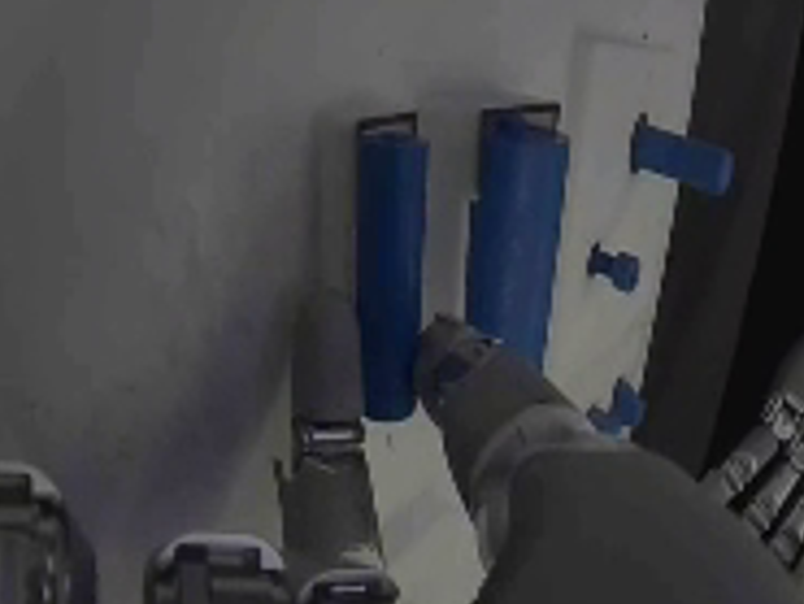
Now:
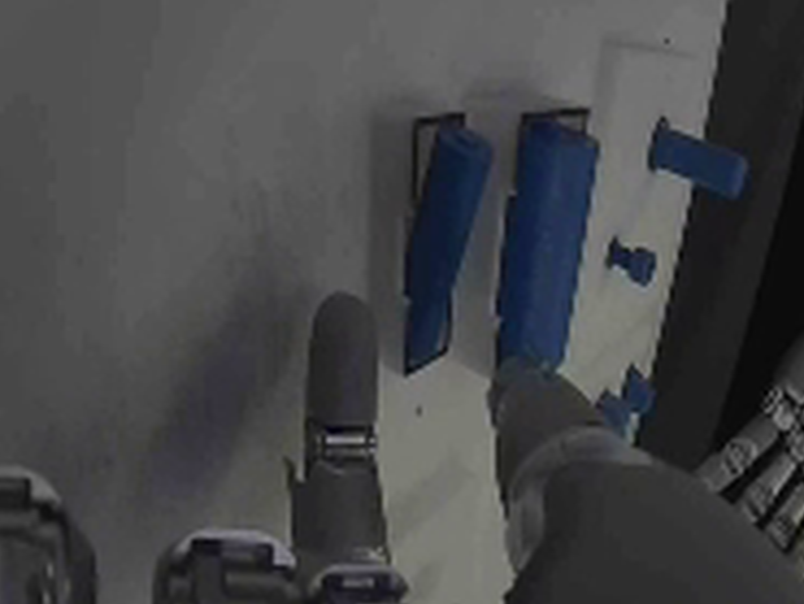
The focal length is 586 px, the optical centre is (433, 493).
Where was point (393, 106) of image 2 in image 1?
[345, 108]
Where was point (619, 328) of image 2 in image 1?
[604, 339]
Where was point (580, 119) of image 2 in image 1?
[549, 116]
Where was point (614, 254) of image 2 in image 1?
[596, 260]
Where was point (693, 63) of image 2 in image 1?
[673, 57]
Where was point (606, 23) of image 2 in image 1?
[578, 16]
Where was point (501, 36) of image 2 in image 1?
[462, 30]
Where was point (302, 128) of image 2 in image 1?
[236, 136]
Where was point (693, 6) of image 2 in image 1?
out of view
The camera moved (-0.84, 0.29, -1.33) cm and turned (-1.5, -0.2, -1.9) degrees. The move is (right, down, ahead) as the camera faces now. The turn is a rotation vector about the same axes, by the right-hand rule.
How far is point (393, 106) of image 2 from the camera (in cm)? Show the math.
Match in image 1: (345, 108)
Lens distortion: too large to triangulate
Depth by eye: about 13.5 cm
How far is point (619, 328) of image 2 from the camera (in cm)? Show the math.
Match in image 1: (604, 339)
Lens distortion: too large to triangulate
Depth by eye: about 30.1 cm
